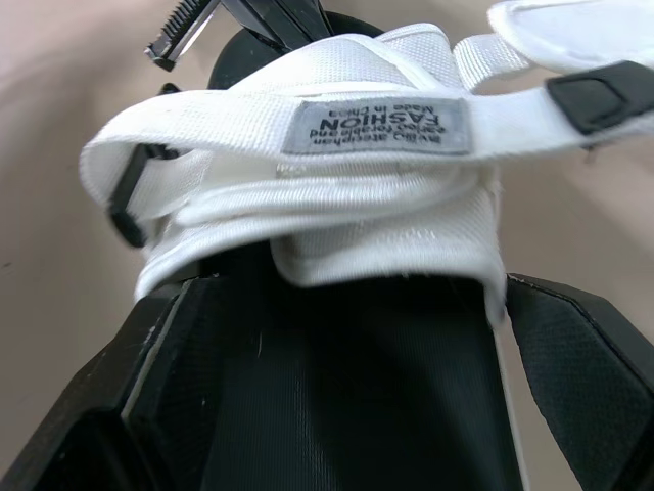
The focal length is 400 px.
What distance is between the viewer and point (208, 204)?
0.282ft

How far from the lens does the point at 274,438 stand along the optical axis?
3.47 inches

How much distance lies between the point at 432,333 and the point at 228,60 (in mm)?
136

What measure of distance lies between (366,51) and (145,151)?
0.217ft

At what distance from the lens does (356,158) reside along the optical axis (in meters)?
0.07

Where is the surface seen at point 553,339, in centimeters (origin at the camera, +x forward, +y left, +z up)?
(7.8, -4.5, -1.8)

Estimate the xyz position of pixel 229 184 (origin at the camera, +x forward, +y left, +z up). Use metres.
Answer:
(0.085, 0.020, 0.014)

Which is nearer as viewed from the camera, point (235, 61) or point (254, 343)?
point (254, 343)

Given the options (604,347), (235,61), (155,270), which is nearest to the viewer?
(604,347)

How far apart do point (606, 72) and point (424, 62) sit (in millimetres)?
50

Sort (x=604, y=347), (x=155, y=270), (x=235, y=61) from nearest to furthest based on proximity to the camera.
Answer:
1. (x=604, y=347)
2. (x=155, y=270)
3. (x=235, y=61)

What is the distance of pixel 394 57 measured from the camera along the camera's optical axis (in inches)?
4.32

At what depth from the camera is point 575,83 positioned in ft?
0.25

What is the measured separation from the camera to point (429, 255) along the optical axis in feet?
0.26

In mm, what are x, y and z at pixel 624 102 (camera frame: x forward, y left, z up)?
(70, -53, 26)

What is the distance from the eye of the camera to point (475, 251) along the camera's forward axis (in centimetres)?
7.9

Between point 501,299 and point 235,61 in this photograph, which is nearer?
point 501,299

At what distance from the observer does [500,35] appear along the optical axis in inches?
4.37

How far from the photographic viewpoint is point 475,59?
4.34 inches

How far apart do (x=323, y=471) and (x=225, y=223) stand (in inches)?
2.22

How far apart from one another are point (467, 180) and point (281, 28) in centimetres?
11.0
